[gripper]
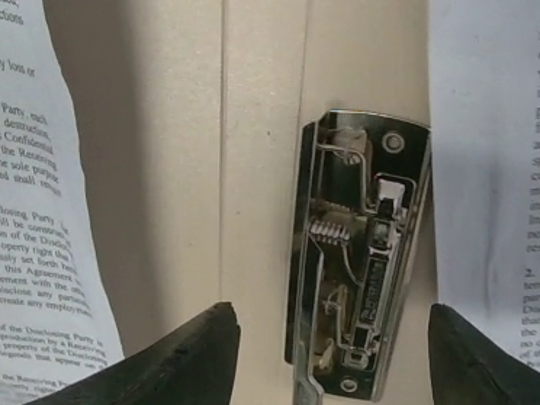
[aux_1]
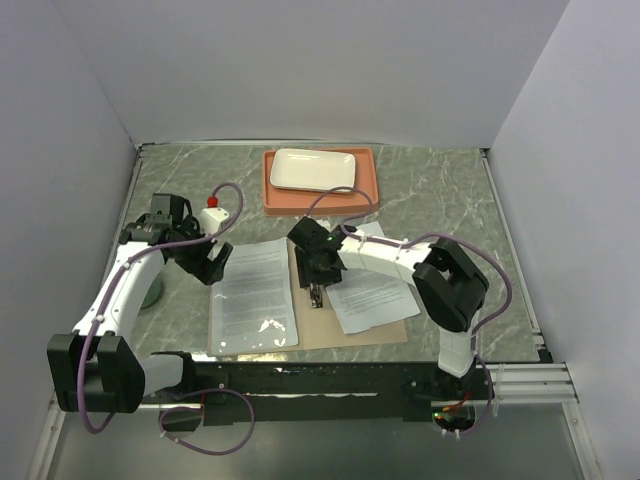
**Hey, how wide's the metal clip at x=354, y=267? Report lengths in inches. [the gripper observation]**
1.4 inches

